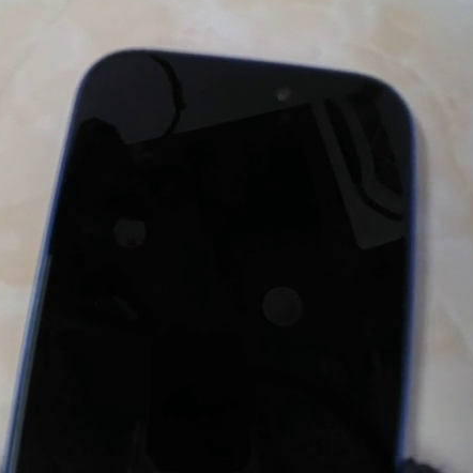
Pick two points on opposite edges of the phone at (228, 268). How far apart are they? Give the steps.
Actual span ≈ 7.4 cm
Endpoints: (41, 259), (411, 277)
Span in pixels = √((411 − 41)² + (277 − 259)²) = 370 px
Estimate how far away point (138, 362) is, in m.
0.10
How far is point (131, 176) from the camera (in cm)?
10.9
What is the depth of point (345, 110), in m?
0.11
